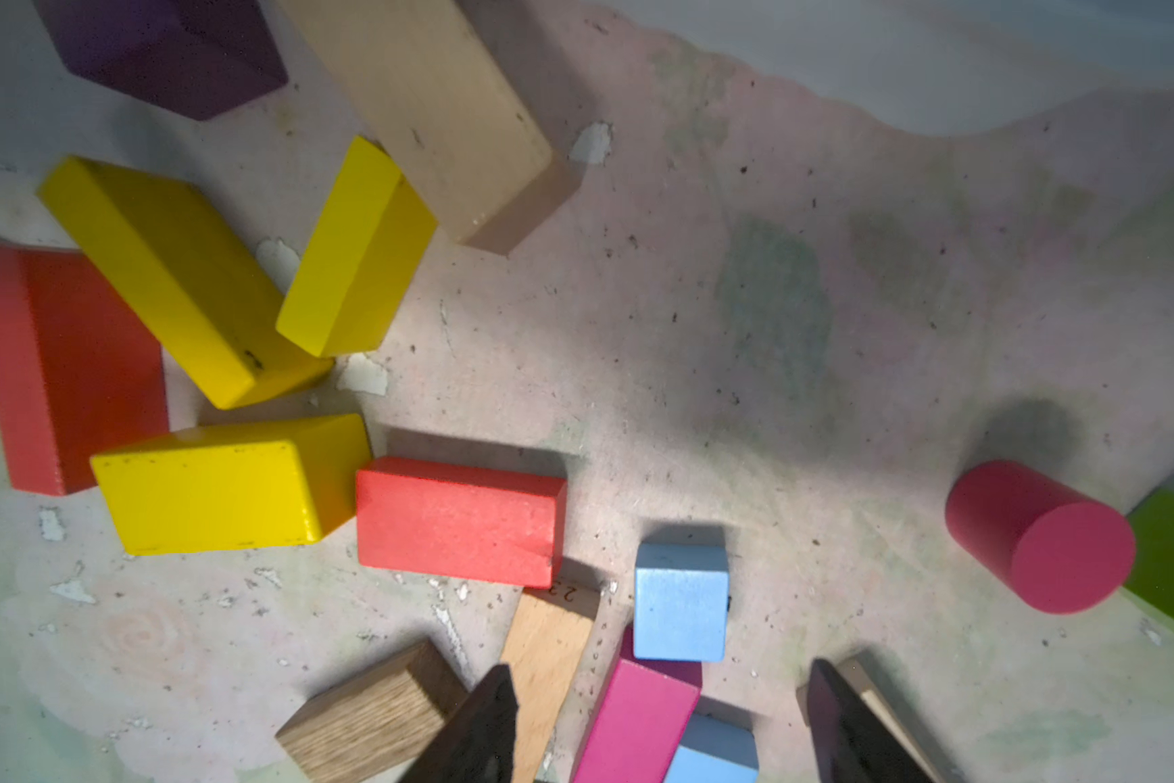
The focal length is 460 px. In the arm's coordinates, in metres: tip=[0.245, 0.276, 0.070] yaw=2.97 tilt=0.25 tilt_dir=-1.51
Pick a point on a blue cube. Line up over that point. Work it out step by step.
Blue cube: at (682, 576)
Spot straight below the gripper: (661, 569)
Gap right in the picture ≈ 0.006 m
Gap up in the picture ≈ -0.001 m
Picture right, in the arm's axes = (cos(yaw), sin(yaw)) = (cos(2.97), sin(2.97)) = (-0.985, 0.171)
Picture up, in the arm's axes = (-sin(yaw), cos(yaw)) = (-0.171, -0.985)
Move = gap right × picture right + gap up × picture up = 0.006 × (-0.985, 0.171) + (-0.001) × (-0.171, -0.985) = (-0.006, 0.002) m
Target = tip + move = (0.245, 0.276) + (-0.006, 0.002) = (0.239, 0.278) m
Length of the move = √((-0.006)² + 0.002²) = 0.006 m
Lined up already (within 0.02 m)? 0.006 < 0.02, so yes
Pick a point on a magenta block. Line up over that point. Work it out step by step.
Magenta block: at (651, 691)
Spot straight below the gripper: (661, 569)
Gap right in the picture ≈ -0.003 m
Gap up in the picture ≈ -0.040 m
Picture right, in the arm's axes = (cos(yaw), sin(yaw)) = (cos(2.97), sin(2.97)) = (-0.985, 0.171)
Picture up, in the arm's axes = (-sin(yaw), cos(yaw)) = (-0.171, -0.985)
Move = gap right × picture right + gap up × picture up = -0.003 × (-0.985, 0.171) + (-0.040) × (-0.171, -0.985) = (0.010, 0.039) m
Target = tip + move = (0.245, 0.276) + (0.010, 0.039) = (0.255, 0.315) m
Length of the move = √(0.010² + 0.039²) = 0.040 m
Lined up already (within 0.02 m)? 0.040 ≥ 0.02, so no
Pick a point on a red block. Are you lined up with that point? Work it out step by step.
Red block: at (443, 519)
Spot straight below the gripper: (661, 569)
Gap right in the picture ≈ -0.065 m
Gap up in the picture ≈ 0.014 m
Picture right, in the arm's axes = (cos(yaw), sin(yaw)) = (cos(2.97), sin(2.97)) = (-0.985, 0.171)
Picture up, in the arm's axes = (-sin(yaw), cos(yaw)) = (-0.171, -0.985)
Move = gap right × picture right + gap up × picture up = -0.065 × (-0.985, 0.171) + 0.014 × (-0.171, -0.985) = (0.062, -0.025) m
Target = tip + move = (0.245, 0.276) + (0.062, -0.025) = (0.307, 0.251) m
Length of the move = √(0.062² + (-0.025)²) = 0.067 m
Lined up (within 0.02 m)? 0.067 ≥ 0.02, so no
